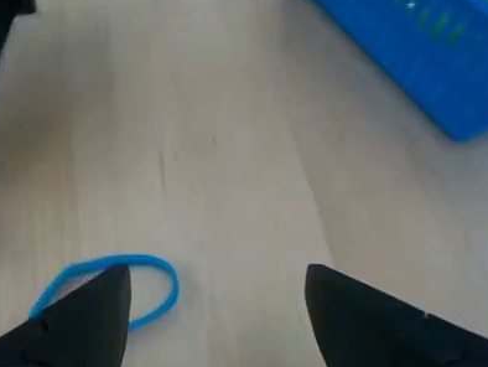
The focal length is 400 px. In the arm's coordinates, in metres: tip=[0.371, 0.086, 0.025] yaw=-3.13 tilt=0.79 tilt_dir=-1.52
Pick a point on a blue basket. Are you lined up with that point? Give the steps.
Blue basket: at (479, 50)
Where the gripper would land if lowered straight down: (219, 309)
Offset right in the image ≈ 0.089 m
Offset up in the image ≈ 0.078 m
Image right, in the arm's axes = (cos(yaw), sin(yaw)) = (cos(-3.13), sin(-3.13)) = (-1.000, -0.012)
Image up, in the arm's axes = (-sin(yaw), cos(yaw)) = (0.012, -1.000)
Move = offset right × image right + offset up × image up = 0.089 × (-1.000, -0.012) + 0.078 × (0.012, -1.000) = (-0.088, -0.079) m
Target = tip + move = (0.371, 0.086) + (-0.088, -0.079) = (0.283, 0.007) m
Length of the move = √((-0.088)² + (-0.079)²) = 0.118 m
Lined up (within 0.02 m)? 0.118 ≥ 0.02, so no
